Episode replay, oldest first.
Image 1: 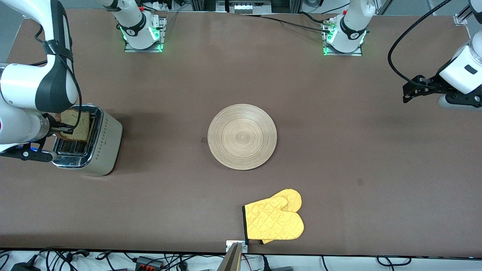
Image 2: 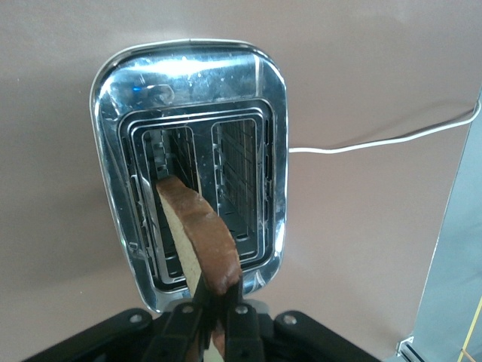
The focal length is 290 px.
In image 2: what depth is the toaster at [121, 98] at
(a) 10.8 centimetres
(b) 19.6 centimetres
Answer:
b
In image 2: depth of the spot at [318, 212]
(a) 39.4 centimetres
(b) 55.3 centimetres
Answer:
b
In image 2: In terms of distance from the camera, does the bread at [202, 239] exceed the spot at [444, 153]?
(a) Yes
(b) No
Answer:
b
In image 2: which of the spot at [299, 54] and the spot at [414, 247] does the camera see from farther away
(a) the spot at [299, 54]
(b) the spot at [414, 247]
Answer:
b
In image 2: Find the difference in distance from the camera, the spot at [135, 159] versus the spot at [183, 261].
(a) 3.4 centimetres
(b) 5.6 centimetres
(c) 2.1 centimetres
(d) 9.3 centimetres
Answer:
a
